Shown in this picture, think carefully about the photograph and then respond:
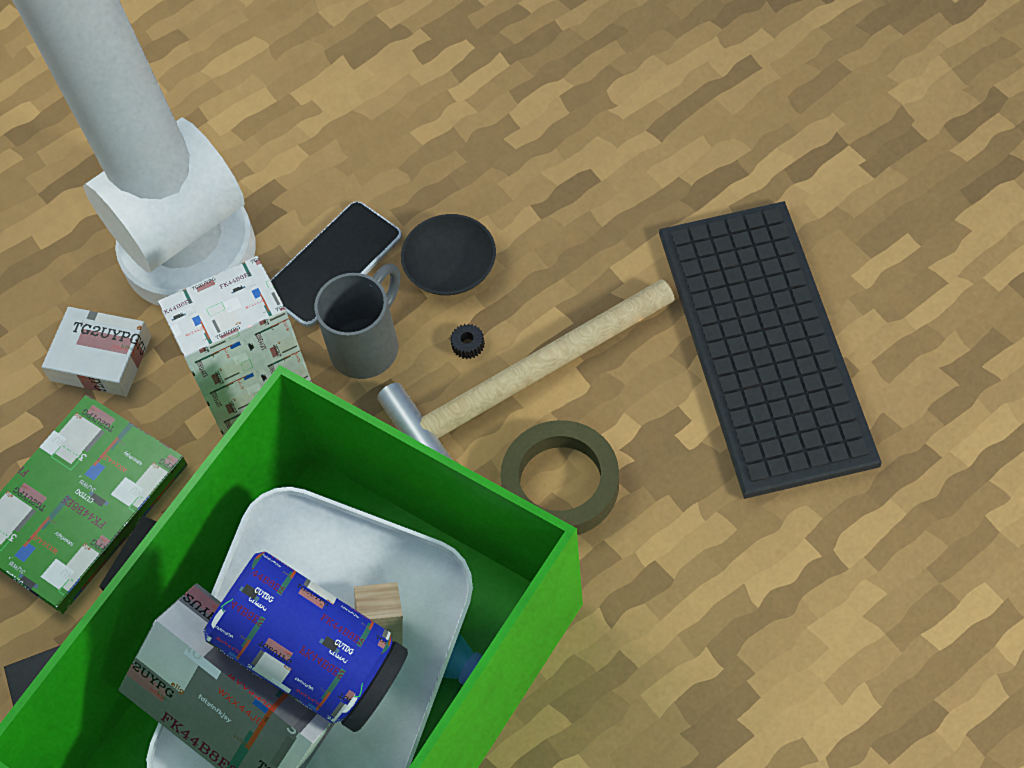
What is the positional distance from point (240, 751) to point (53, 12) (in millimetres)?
620

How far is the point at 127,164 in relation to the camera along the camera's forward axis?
1503 millimetres

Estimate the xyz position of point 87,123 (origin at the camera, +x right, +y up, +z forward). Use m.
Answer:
(-0.377, 0.231, 1.466)

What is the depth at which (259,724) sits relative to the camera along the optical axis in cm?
129.5

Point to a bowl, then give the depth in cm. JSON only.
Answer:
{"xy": [448, 254], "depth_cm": 166.3}

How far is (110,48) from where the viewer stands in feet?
4.600

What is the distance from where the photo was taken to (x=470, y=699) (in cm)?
128.5

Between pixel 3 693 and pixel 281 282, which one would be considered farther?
pixel 281 282

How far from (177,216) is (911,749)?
2.689 ft

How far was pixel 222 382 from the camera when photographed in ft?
4.915

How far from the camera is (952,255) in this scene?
5.338 ft

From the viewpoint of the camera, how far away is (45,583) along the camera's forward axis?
1503mm

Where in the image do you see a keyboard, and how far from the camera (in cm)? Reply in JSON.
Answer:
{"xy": [768, 351], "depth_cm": 157.0}

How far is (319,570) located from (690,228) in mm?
518

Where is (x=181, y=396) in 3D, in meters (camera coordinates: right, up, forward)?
(-0.322, -0.012, 1.610)

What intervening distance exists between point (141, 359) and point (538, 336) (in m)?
0.393

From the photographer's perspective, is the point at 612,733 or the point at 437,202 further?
the point at 437,202

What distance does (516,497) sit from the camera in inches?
53.02

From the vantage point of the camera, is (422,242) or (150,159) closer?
(150,159)
